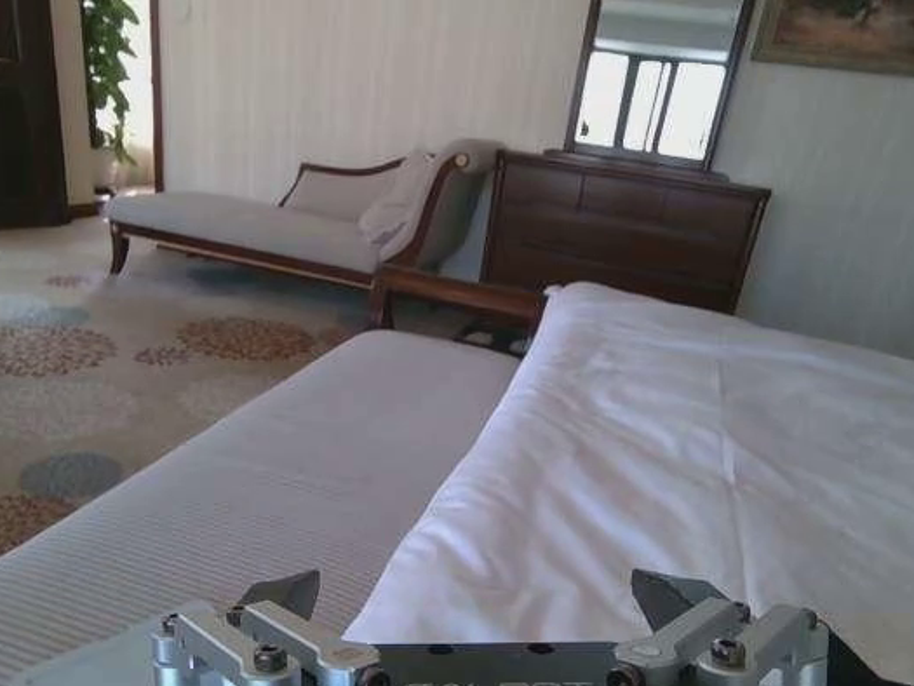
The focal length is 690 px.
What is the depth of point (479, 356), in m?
1.674
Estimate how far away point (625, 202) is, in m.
2.926
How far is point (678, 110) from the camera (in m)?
3.130
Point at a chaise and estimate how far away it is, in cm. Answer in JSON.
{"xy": [345, 221], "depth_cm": 353.7}
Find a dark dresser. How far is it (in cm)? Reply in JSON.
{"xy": [667, 234], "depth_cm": 292.3}
